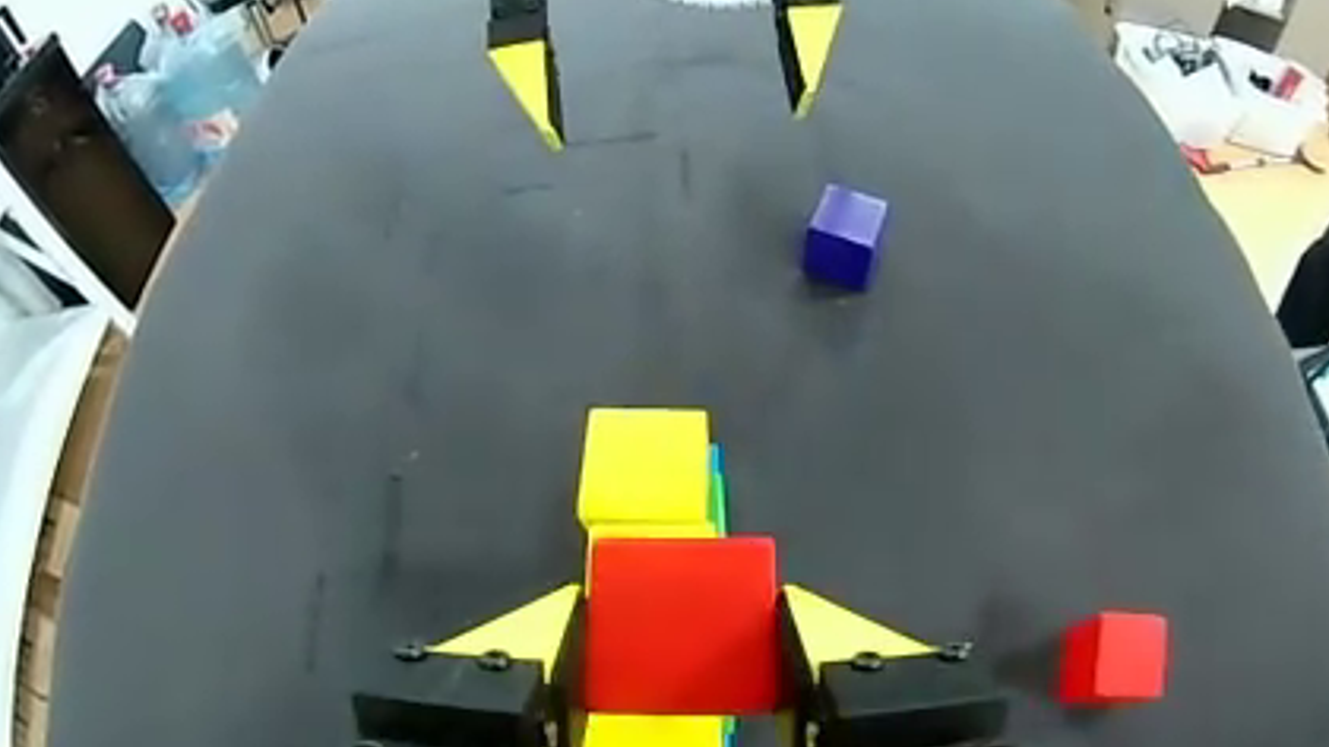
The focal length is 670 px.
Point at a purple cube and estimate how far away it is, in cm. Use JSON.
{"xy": [843, 242], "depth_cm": 28.0}
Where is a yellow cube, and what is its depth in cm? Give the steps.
Position in the image: (643, 473)
Edge pixels: (583, 470), (710, 470)
Size in pixels = 710 - 583 = 127 px
True size ~ 3.1 cm
Distance from the camera = focal length * true size / size in pixels = 670 * 3.1 / 127 = 16.4 cm
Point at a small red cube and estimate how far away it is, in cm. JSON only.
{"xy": [1115, 653], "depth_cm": 17.5}
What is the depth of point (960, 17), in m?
0.432
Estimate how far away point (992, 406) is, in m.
0.263
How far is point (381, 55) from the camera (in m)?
0.446
